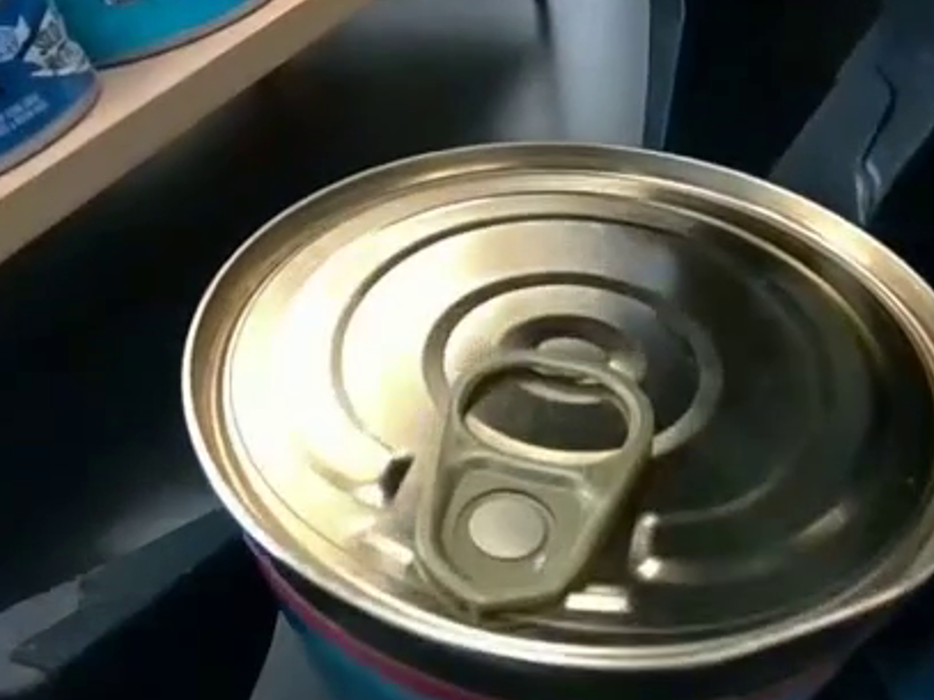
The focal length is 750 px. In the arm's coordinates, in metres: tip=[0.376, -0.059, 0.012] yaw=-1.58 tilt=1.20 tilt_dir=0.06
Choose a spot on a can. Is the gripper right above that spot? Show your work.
Can: pixel (586, 448)
Going straight down, the gripper lands at: (566, 518)
Offset right in the image ≈ 0.004 m
Offset up in the image ≈ -0.017 m (measured in the arm's xy plane; from this camera angle, the point appears above the landing spot)
Image right, in the arm's axes = (cos(yaw), sin(yaw)) = (cos(-1.58), sin(-1.58)) = (-0.009, -1.000)
Image up, in the arm's axes = (-sin(yaw), cos(yaw)) = (1.000, -0.009)
Move = offset right × image right + offset up × image up = 0.004 × (-0.009, -1.000) + (-0.017) × (1.000, -0.009) = (-0.017, -0.004) m
Goal = tip + move = (0.376, -0.059) + (-0.017, -0.004) = (0.359, -0.063) m
Length of the move = √((-0.017)² + (-0.004)²) = 0.017 m
Lined up (within 0.02 m)? 0.017 < 0.02, so yes
